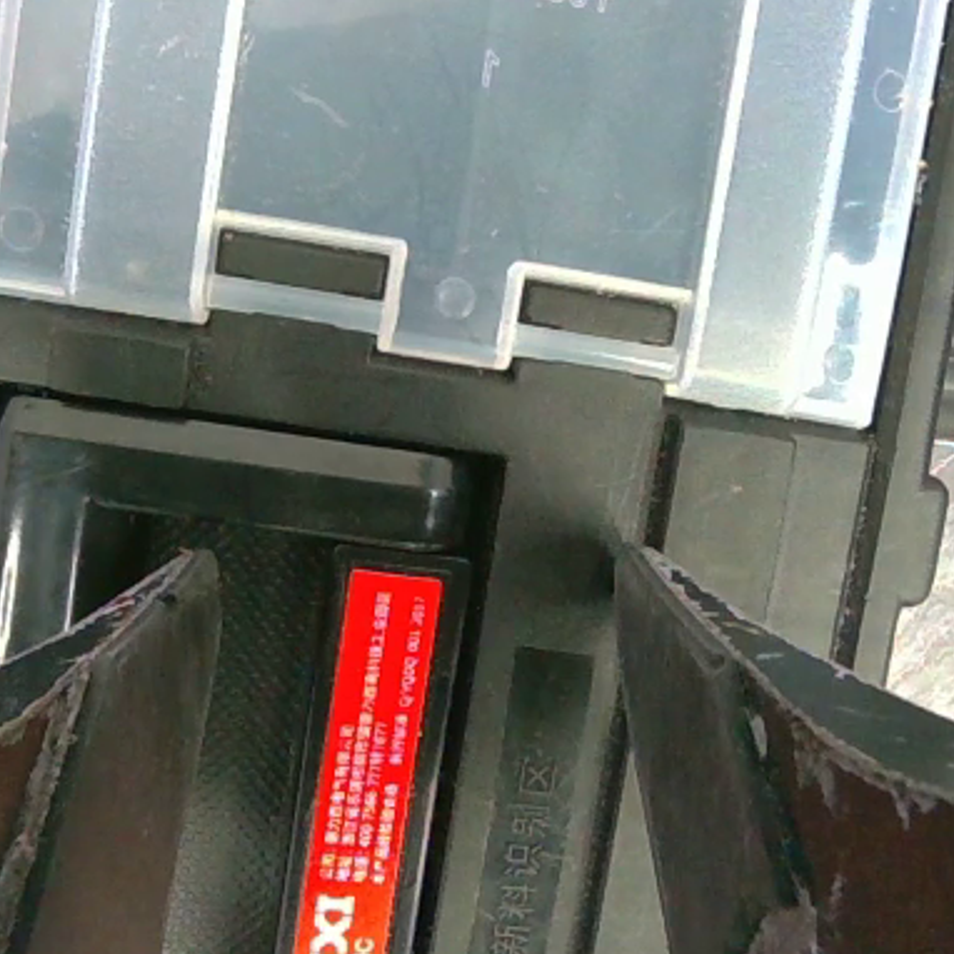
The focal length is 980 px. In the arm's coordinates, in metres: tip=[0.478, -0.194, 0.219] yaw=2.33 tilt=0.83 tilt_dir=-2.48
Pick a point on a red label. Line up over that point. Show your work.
Red label: pixel (390, 610)
Where the gripper would land: (416, 579)
Offset right in the picture ≈ -0.004 m
Offset up in the picture ≈ -0.004 m
Picture right, in the arm's axes = (cos(yaw), sin(yaw)) = (cos(2.33), sin(2.33)) = (-0.688, 0.725)
Picture up, in the arm's axes = (-sin(yaw), cos(yaw)) = (-0.725, -0.688)
Move = offset right × picture right + offset up × picture up = -0.004 × (-0.688, 0.725) + (-0.004) × (-0.725, -0.688) = (0.006, 0.000) m
Target = tip + move = (0.478, -0.194) + (0.006, 0.000) = (0.484, -0.194) m
Distance to move = √(0.006² + 0.000²) = 0.006 m
Lined up already (within 0.02 m)? 0.006 < 0.02, so yes
